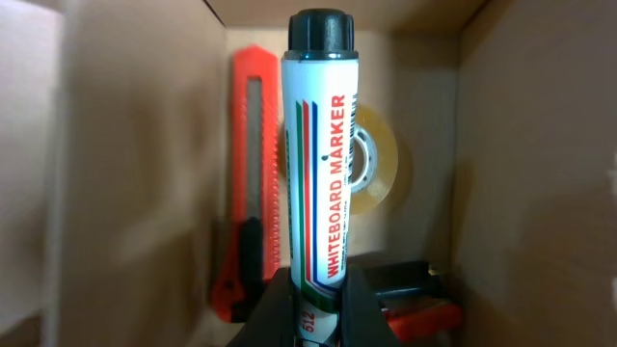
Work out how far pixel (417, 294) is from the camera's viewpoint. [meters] about 0.151 meters
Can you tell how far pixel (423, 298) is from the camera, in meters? about 0.152 meters
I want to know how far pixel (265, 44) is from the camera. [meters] about 0.173 meters
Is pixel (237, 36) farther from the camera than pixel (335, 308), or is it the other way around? pixel (237, 36)
